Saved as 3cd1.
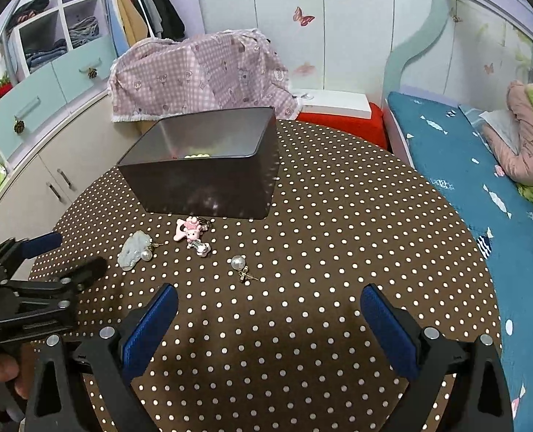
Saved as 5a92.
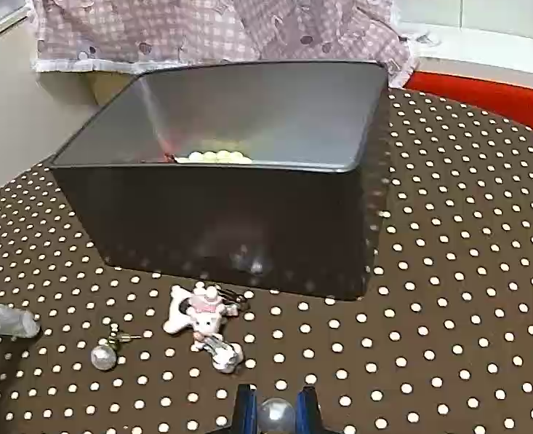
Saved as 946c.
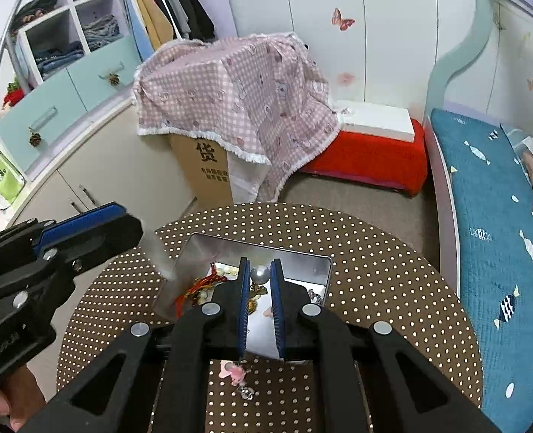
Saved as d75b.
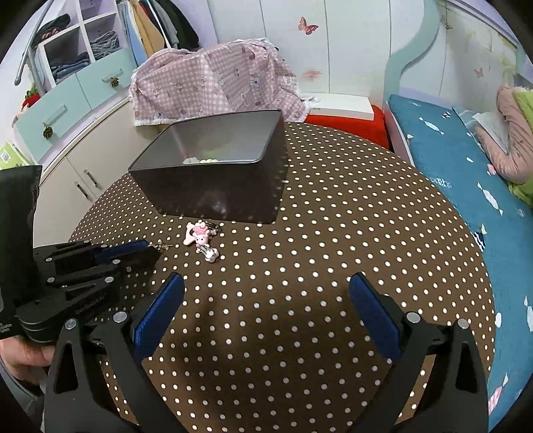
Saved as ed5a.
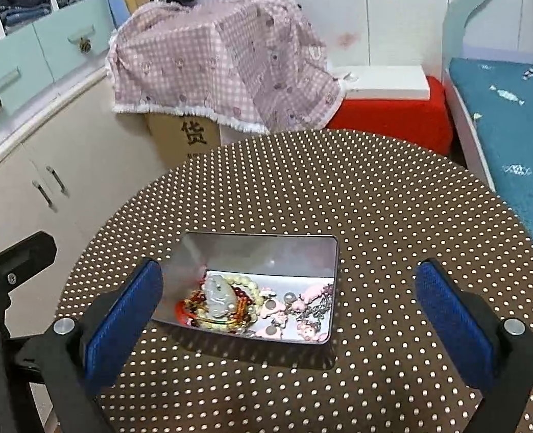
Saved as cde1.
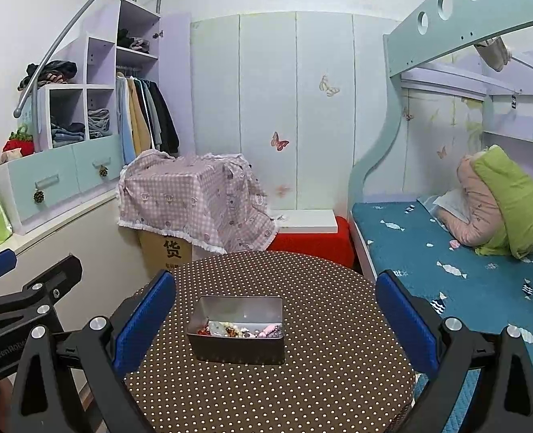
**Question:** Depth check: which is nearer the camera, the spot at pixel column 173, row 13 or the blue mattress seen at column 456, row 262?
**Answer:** blue mattress seen at column 456, row 262

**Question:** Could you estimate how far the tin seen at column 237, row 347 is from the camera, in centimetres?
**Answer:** 32

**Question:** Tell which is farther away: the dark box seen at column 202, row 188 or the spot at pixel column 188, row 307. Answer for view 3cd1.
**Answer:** dark box seen at column 202, row 188

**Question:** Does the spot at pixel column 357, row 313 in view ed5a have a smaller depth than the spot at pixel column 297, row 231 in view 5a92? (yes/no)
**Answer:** No

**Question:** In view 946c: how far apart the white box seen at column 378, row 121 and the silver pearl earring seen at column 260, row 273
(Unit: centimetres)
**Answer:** 114

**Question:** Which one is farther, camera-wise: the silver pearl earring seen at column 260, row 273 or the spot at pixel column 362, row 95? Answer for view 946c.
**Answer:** spot at pixel column 362, row 95

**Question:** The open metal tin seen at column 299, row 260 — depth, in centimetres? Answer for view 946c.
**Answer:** 20

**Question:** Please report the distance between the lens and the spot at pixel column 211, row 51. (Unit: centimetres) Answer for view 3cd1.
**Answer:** 70

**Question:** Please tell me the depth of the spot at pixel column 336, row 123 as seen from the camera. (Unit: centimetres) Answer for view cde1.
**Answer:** 154

